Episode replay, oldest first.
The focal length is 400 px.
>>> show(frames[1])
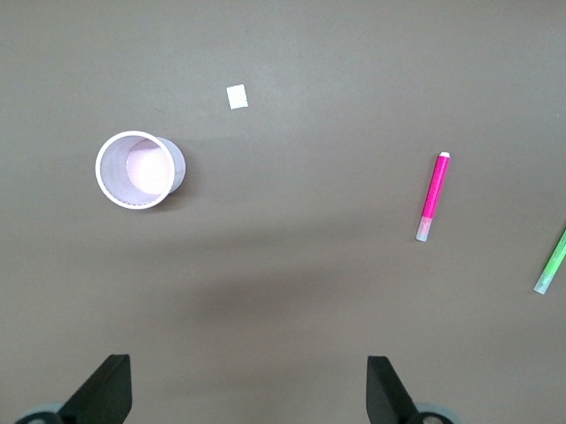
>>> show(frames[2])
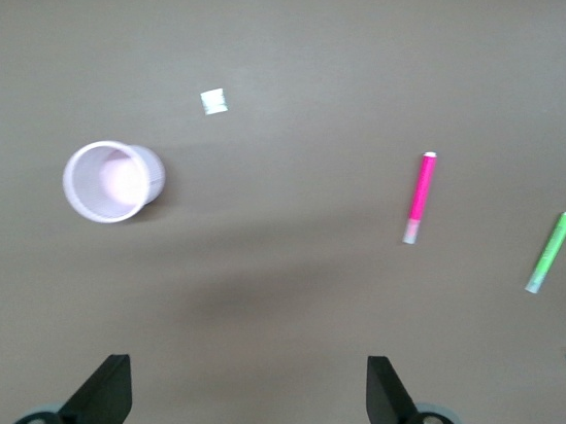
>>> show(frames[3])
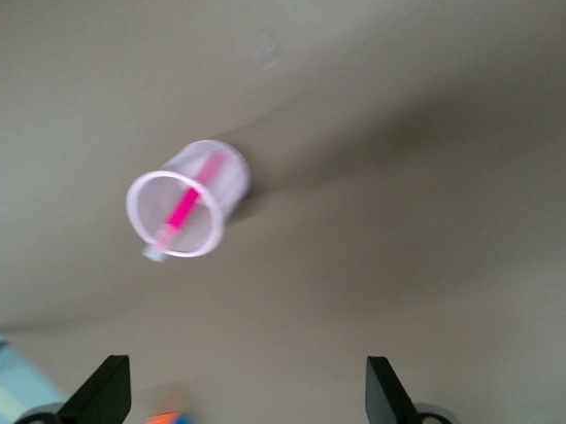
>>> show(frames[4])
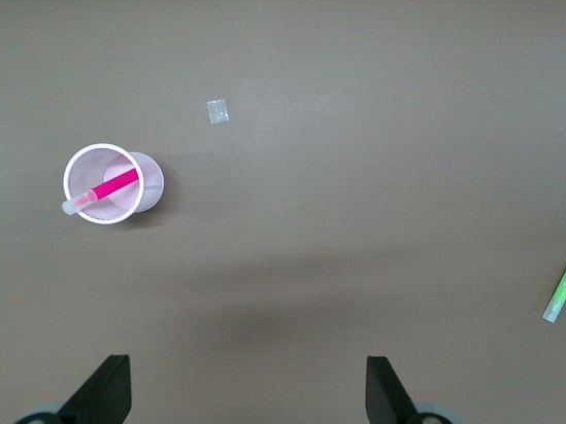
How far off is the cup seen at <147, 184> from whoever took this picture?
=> About 467 mm
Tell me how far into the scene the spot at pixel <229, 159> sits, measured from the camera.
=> About 531 mm
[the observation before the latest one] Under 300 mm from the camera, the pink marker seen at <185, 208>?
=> No
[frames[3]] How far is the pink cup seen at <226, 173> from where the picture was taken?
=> About 383 mm
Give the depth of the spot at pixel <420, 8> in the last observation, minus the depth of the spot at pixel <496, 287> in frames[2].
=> -88 mm
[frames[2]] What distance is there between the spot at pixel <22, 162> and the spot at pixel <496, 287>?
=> About 692 mm
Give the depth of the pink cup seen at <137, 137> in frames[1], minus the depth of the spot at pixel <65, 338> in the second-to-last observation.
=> -188 mm
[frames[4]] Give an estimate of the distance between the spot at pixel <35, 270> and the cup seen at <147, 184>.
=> About 226 mm
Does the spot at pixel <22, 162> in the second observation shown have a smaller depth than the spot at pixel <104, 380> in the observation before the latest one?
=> No
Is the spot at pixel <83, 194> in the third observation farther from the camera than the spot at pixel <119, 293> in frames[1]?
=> No
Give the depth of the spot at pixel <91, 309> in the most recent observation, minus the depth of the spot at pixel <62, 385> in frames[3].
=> -193 mm
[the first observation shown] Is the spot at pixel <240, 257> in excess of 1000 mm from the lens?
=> No
